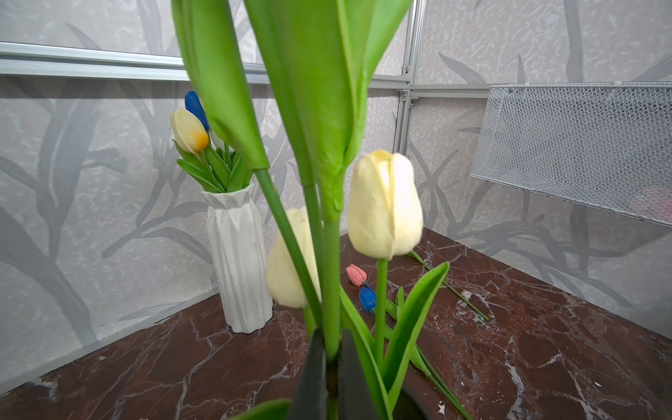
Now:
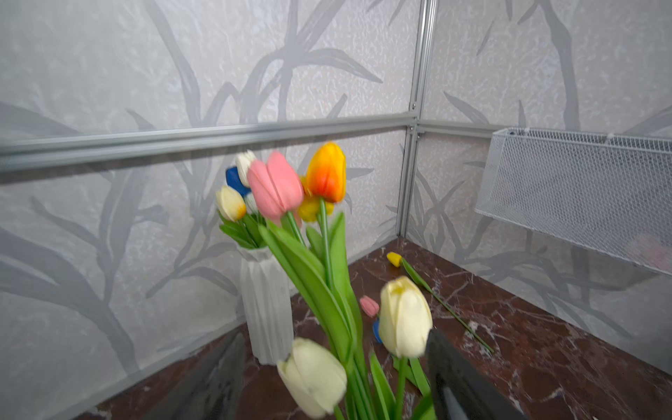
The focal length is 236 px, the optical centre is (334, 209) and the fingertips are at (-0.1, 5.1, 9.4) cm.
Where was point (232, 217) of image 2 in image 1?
[191, 147]
